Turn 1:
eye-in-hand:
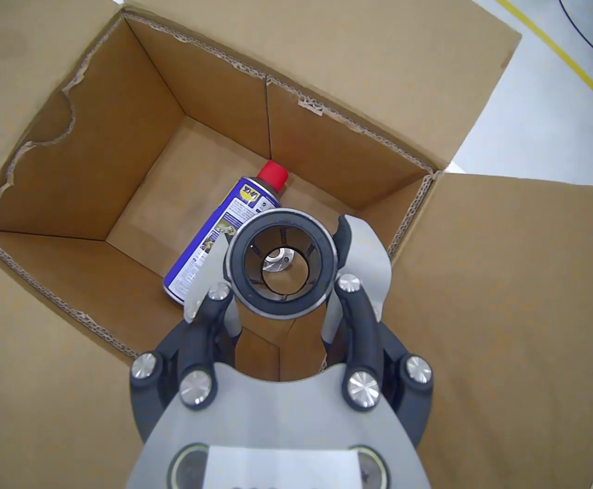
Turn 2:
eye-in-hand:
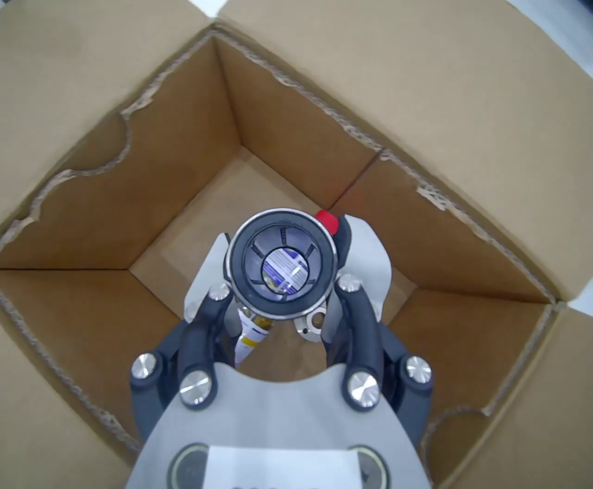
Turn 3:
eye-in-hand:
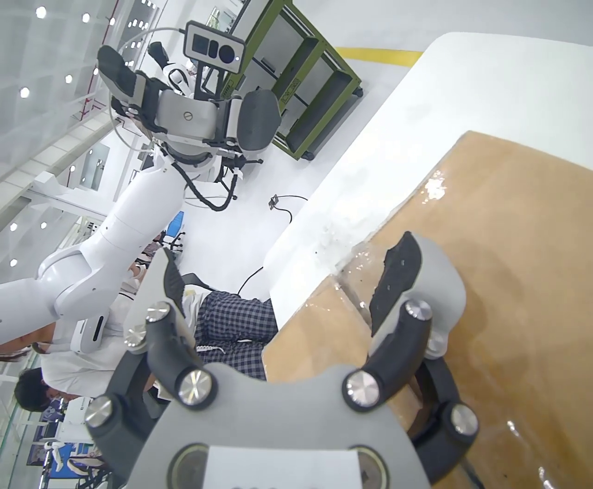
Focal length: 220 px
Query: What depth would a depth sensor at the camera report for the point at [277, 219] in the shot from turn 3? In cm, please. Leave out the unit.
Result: 182.3
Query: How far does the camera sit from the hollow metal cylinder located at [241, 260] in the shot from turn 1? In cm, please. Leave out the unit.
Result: 10.2
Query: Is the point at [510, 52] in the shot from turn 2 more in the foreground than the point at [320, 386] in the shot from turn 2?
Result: No
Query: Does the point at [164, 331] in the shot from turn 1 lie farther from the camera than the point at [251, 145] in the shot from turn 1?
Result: No
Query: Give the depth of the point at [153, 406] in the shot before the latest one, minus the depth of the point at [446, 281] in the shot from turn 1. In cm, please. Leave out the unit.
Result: -6.8
